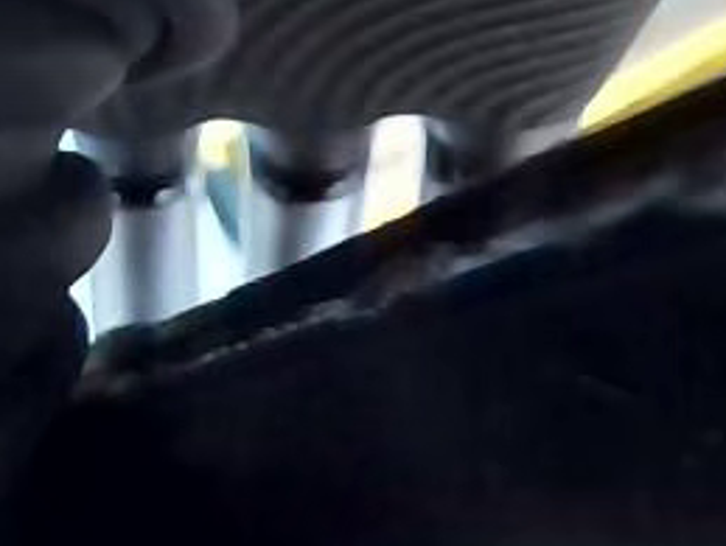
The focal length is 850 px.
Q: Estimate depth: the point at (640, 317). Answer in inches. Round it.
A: 3 in
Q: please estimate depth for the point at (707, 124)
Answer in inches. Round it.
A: 3 in
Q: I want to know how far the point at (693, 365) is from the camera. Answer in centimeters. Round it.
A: 8 cm
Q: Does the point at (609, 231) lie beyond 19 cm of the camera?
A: no
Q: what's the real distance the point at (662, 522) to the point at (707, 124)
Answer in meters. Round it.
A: 0.03 m
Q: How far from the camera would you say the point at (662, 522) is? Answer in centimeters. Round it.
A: 8 cm
